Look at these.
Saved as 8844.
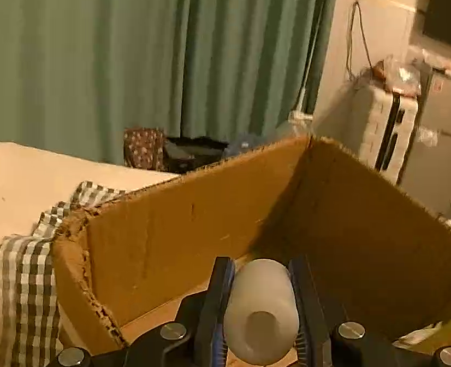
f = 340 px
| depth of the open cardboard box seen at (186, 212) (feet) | 0.7 |
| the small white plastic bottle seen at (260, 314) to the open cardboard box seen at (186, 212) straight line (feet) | 0.5 |
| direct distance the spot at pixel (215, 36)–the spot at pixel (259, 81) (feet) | 1.3 |
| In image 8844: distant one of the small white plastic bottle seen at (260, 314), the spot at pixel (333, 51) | spot at pixel (333, 51) |
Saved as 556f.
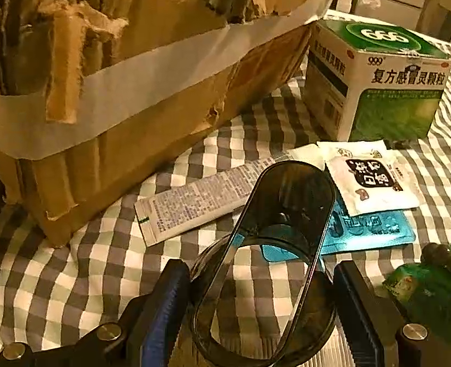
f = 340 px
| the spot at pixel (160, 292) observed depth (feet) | 0.3 |
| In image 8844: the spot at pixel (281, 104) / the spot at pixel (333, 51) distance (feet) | 1.6 |
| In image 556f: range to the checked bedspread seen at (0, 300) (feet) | 0.4 |
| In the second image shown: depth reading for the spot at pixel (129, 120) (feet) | 0.4 |
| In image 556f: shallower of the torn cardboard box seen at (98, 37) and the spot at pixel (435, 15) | torn cardboard box seen at (98, 37) |
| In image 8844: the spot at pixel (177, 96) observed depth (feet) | 6.9 |
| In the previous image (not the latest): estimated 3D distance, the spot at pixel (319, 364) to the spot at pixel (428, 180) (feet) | 6.3 |
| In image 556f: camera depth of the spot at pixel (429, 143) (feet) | 0.9 |
